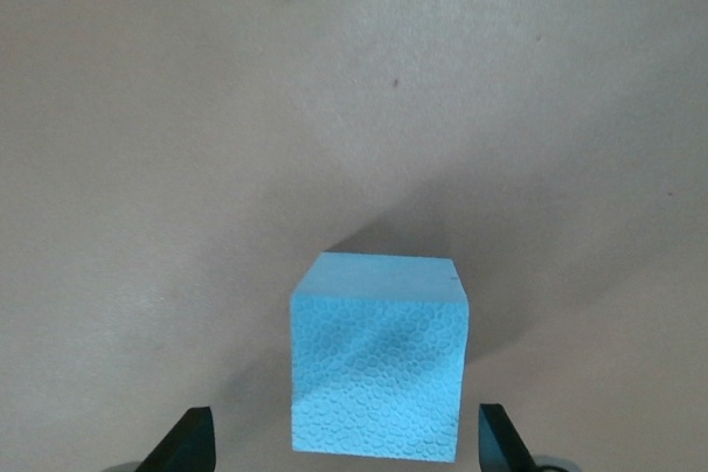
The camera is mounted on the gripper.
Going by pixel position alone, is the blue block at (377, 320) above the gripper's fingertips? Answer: yes
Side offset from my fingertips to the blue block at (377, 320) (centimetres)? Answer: right 1.1
